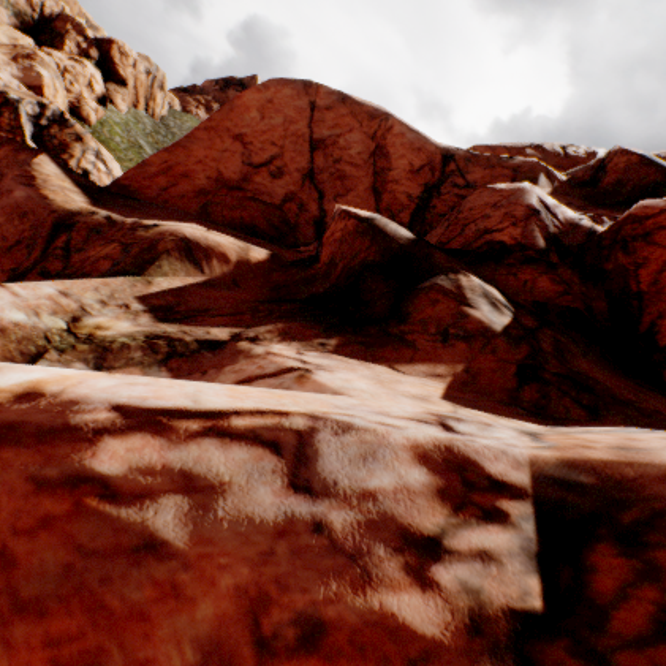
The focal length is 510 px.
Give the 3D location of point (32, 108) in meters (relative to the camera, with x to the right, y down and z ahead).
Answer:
(-14.43, -10.93, 24.25)

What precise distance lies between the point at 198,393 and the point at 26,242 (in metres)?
13.2

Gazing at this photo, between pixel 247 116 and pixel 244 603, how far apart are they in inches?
1032

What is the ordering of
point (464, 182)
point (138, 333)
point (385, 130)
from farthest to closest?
point (385, 130), point (464, 182), point (138, 333)

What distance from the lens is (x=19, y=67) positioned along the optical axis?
35.9m

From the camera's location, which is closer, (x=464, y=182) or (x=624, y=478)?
(x=624, y=478)

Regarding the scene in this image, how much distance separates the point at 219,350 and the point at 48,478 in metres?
6.69

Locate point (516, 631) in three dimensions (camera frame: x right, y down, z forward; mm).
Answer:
(1166, 1852, 3367)

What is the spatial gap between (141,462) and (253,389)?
2218 millimetres

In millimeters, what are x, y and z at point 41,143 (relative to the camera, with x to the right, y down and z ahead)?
(-13923, -9234, 24351)

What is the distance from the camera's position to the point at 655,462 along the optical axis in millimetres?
4212

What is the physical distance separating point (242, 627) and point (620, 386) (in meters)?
8.93

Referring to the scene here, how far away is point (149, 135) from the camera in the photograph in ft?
166

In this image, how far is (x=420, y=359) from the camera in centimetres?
1004

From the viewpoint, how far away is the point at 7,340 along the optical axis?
29.8 ft

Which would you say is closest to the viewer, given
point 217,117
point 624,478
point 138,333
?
point 624,478

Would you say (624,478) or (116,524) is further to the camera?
(624,478)

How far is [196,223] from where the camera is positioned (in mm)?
16736

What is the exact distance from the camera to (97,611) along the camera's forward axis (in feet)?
10.9

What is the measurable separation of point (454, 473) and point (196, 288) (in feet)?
33.9

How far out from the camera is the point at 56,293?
416 inches

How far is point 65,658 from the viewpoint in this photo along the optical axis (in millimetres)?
3281
